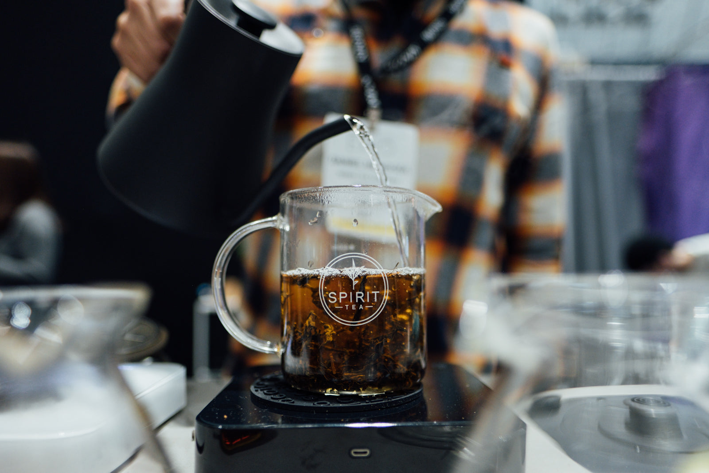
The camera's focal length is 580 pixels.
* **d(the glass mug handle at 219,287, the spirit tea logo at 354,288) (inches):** 3.5
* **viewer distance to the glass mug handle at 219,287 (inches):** 13.8
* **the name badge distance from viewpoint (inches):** 22.6
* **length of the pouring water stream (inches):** 4.0
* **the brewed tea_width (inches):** 3.1
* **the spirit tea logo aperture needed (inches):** 1.6
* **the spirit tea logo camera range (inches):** 12.4
